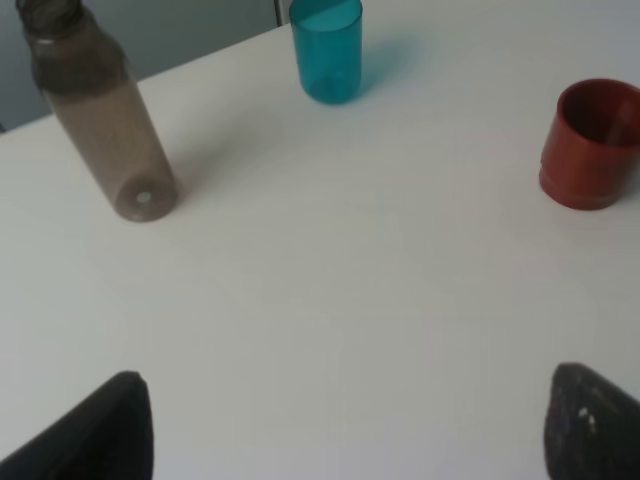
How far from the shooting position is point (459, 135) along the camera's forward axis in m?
0.605

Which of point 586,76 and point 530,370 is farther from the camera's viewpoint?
point 586,76

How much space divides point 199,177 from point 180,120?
0.273 ft

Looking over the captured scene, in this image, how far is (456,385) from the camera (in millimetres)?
455

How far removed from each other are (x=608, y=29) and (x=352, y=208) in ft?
1.287

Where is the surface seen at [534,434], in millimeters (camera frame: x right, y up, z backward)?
(148, -135, -434)

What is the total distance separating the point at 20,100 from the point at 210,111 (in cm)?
27.7

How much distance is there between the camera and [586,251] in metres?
0.523

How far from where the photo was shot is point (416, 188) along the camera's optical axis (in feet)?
1.859

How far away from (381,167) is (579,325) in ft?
0.737

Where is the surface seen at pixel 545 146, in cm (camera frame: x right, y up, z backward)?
(19.5, 8.6, -54.3)

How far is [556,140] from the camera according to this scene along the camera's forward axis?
511 millimetres

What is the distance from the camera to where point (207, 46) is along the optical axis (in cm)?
87.6

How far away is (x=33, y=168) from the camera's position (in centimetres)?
59.2

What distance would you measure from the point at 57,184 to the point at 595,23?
61.0 cm

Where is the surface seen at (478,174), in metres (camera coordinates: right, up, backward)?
(0.144, 0.065, -0.575)

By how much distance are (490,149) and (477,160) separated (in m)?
0.020

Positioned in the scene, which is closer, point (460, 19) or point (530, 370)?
point (530, 370)

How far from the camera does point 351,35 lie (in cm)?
56.6

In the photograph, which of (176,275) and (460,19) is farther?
(460,19)

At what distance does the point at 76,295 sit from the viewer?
0.507 m
